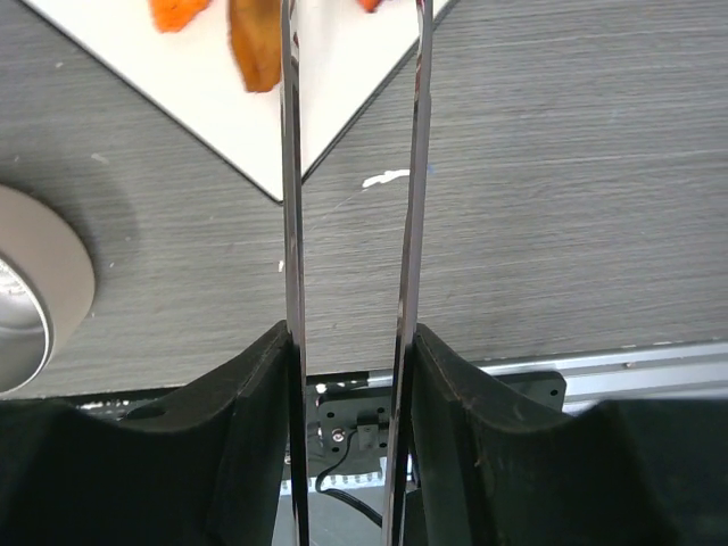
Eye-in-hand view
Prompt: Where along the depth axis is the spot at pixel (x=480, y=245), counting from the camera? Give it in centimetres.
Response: 30.2 cm

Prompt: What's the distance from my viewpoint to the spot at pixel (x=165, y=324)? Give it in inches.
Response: 12.5 in

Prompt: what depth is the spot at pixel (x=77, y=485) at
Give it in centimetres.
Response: 3.9 cm

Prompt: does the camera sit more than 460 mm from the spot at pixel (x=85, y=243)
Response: no

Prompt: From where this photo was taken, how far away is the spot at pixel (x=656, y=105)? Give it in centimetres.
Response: 26.4 cm

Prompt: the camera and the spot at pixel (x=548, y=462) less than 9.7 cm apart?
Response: yes

